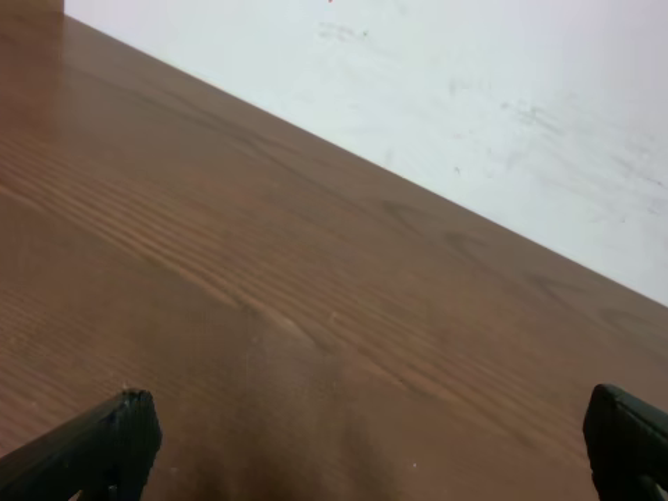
What's the length of the vector from the spot at x=523, y=451 to the spot at x=372, y=259?
A: 21 cm
B: 13 cm
C: 33 cm
D: 8 cm
A: 21 cm
What's the length of the vector from the spot at x=22, y=387 to the spot at x=330, y=159?
A: 42 cm
B: 59 cm
C: 84 cm
D: 30 cm
A: 42 cm
What's the length of the vector from the spot at x=551, y=370 to the spot at x=251, y=169?
A: 11 cm
B: 36 cm
C: 65 cm
D: 20 cm
B: 36 cm
